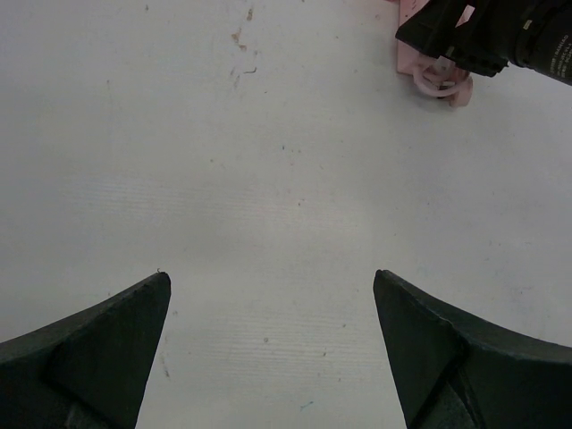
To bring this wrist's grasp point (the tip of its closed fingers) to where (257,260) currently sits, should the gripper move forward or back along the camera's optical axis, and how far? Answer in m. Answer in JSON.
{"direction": "forward", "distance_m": 0.208}

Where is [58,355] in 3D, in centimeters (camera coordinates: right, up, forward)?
(-5.0, -3.0, 7.4)

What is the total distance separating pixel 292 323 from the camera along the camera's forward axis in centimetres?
35.9

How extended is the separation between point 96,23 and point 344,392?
1.482 feet

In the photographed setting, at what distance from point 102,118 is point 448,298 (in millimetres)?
423

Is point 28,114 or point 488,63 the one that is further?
point 488,63

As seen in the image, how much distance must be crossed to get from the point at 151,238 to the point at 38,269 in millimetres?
97

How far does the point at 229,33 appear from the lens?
1.230 ft

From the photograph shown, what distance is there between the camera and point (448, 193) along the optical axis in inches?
16.90

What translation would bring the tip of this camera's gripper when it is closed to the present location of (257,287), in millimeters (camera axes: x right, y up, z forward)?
(-26, -46, 205)

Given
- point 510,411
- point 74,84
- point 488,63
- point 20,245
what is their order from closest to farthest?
point 510,411 → point 20,245 → point 74,84 → point 488,63

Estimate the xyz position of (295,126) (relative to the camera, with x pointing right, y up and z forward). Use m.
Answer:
(0.004, 0.100, 0.384)

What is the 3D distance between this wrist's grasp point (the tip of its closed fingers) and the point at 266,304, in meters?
0.216

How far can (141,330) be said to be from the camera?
11.6 cm

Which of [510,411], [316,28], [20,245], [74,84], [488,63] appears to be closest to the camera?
[510,411]

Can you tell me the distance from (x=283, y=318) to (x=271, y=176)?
14.8cm

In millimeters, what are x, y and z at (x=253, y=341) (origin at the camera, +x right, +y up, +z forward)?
(-38, -124, 346)

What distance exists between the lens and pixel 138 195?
0.333 metres

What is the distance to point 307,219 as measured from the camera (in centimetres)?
37.6

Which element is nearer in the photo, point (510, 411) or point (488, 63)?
point (510, 411)

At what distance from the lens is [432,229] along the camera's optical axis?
1.368 feet

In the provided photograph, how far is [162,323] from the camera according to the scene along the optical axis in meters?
0.138

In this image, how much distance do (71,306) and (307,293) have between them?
0.725 ft

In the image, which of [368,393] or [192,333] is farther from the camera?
[368,393]

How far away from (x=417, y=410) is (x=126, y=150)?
1.077 feet

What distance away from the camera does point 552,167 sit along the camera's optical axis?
0.482 meters

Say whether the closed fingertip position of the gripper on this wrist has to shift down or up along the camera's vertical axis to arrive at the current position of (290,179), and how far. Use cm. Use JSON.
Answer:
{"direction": "up", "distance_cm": 6.6}
